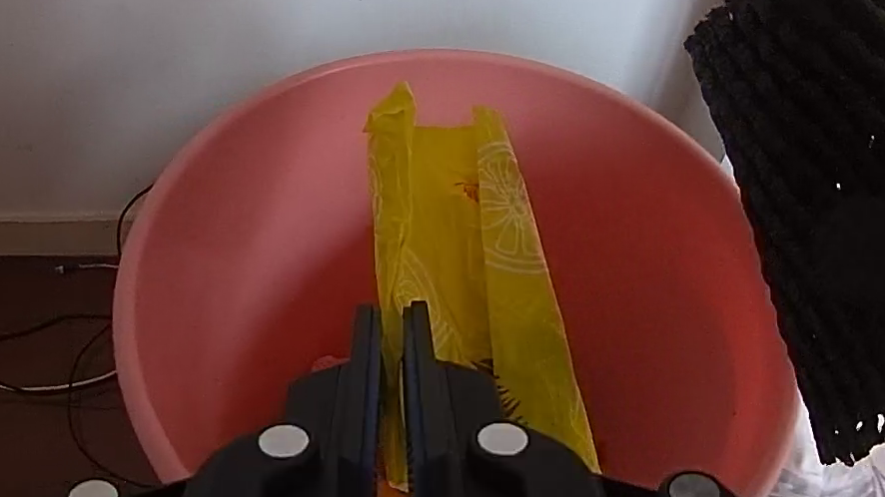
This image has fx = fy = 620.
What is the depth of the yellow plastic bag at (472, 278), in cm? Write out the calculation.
Real span ≈ 3.5 cm
Edge pixels: (377, 288), (547, 272)
Span in pixels = √((547 - 377)² + (288 - 272)²) = 171 px
Depth = focal length · real span / span in pixels = 620 · 3.5 / 171 = 12.7 cm
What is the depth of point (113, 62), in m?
0.604
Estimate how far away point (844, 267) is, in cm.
8.2
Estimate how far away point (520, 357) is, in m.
0.118
